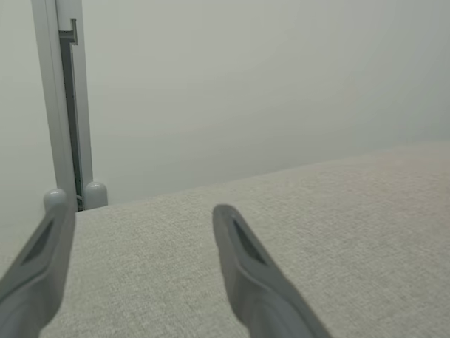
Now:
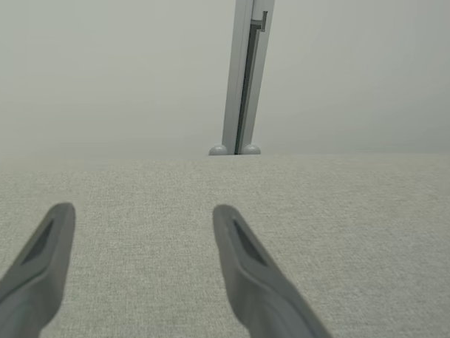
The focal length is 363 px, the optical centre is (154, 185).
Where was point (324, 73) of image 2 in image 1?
[158, 88]
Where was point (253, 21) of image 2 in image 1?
[61, 33]
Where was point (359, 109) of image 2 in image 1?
[203, 123]
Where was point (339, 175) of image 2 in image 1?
[187, 240]
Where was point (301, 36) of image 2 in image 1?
[123, 47]
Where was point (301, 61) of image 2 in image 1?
[130, 76]
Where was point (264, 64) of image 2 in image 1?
[88, 84]
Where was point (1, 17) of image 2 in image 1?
out of view
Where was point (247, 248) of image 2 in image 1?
on the gripper
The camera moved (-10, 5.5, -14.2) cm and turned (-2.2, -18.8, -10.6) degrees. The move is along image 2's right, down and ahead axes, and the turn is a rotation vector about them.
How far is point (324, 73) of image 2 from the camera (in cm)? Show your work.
Match in image 1: (158, 88)
Lens distortion: small
With the camera's turn undone = (158, 88) rotated by (2.2, 18.8, 10.6) degrees = (303, 80)
Parallax in x = 303 - 324 = -21 px
Pixels from centre = 303 - 154 = 149 px
Depth = (focal length × move right - pixels from centre × move ahead) / parallax = (363 × (-10) - 149 × (-14.2)) / (-21) = (-3630 - (-2115.8)) / (-21) = -1514.2 / (-21) = 72.1 cm
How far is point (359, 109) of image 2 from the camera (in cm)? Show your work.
Match in image 1: (203, 123)
Lens distortion: small
With the camera's turn undone = (203, 123) rotated by (2.2, 18.8, 10.6) degrees = (349, 124)
Parallax in y = 124 - 109 = 15 px
Pixels from centre = 124 - 185 = -61 px
Depth = (focal length × move down - pixels from centre × move ahead) / parallax = (363 × 5.5 - (-61) × (-14.2)) / 15 = (1996.5 - 866.2) / 15 = 1130.3 / 15 = 75.4 cm
